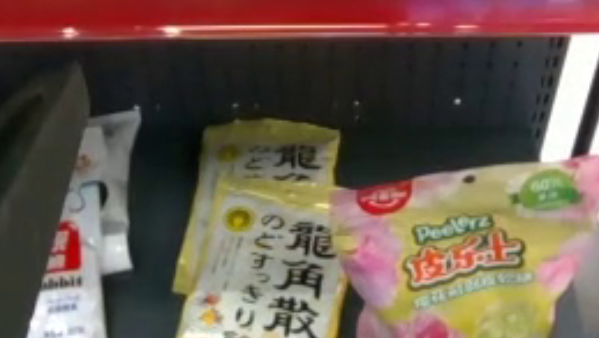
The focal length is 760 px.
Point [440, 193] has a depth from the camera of 0.48 metres.
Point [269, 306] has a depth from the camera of 0.63 metres.
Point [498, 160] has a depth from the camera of 0.75 metres.
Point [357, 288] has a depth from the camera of 0.53 metres.
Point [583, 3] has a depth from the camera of 0.27 metres.
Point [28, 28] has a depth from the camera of 0.28 metres.
